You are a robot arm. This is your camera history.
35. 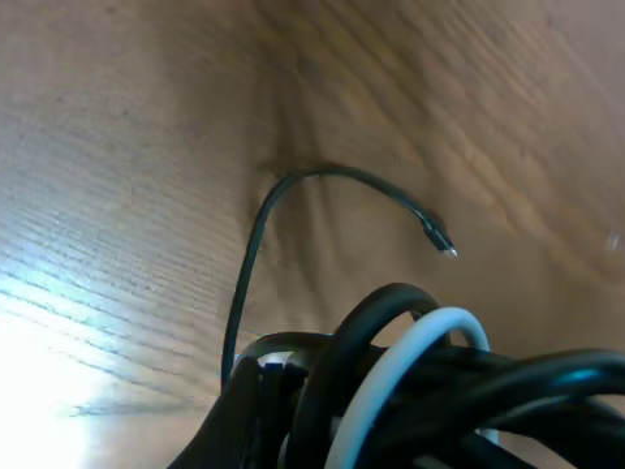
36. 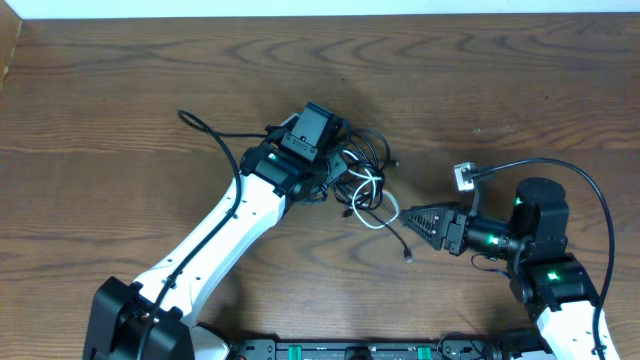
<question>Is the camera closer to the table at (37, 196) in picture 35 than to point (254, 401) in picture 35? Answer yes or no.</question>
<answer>no</answer>
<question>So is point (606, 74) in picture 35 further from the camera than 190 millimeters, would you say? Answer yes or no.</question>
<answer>yes</answer>
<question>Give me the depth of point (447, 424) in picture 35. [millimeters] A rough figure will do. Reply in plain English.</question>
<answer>Approximately 74 millimeters.</answer>
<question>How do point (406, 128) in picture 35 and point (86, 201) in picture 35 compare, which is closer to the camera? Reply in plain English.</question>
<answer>Point (86, 201) in picture 35 is the nearer one.</answer>
